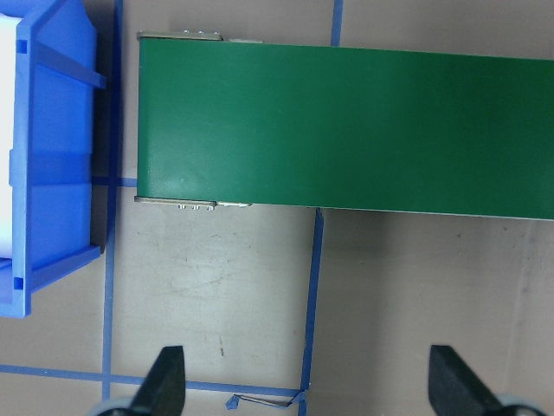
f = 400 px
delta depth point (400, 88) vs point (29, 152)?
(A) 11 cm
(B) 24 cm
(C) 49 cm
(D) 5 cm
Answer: D
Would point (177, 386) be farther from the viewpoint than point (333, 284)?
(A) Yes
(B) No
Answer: B
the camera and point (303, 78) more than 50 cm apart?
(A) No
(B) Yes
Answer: A
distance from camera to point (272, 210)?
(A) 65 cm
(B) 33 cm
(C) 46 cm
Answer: C
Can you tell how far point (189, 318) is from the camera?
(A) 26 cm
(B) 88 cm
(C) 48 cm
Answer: C
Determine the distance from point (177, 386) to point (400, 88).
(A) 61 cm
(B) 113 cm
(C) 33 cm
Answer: C
